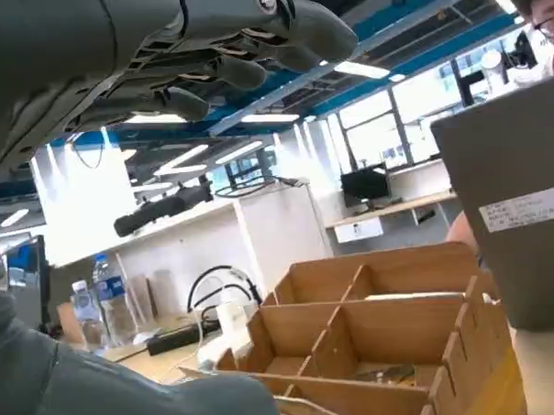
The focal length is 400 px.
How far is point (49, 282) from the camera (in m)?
1.237
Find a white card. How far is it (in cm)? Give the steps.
Location: (540, 206)
Opposite edges: (521, 196), (529, 225)
Apparent span = √((529 − 521)² + (225 − 196)²) = 30 px
True span ≈ 2.9 cm
Distance = focal length × true span ÷ apparent span = 400 × 2.9 ÷ 30 = 38.7 cm
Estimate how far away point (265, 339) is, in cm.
40.3
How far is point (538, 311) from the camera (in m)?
0.402
